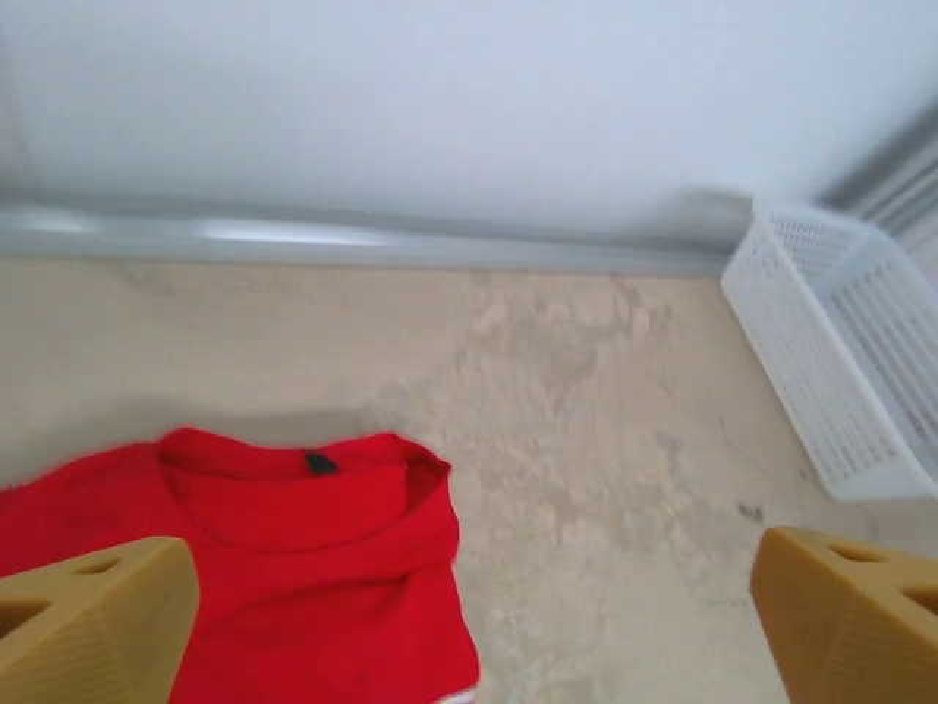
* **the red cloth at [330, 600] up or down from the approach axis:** down
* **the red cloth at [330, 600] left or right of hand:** left
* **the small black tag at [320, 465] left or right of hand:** left
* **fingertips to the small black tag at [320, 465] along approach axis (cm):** 19
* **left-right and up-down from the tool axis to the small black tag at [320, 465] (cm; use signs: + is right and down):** -8, 12
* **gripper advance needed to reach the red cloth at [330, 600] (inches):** 5
